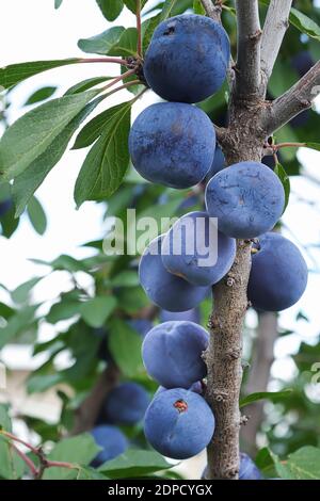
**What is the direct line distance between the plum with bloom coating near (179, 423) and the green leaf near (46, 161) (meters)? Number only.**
0.163

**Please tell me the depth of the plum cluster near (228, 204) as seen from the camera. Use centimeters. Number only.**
60.2

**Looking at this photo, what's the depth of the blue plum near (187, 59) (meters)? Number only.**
0.616

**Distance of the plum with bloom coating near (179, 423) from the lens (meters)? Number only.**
0.637

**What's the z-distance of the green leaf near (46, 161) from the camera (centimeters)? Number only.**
64.3

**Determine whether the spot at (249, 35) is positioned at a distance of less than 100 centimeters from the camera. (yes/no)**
Yes

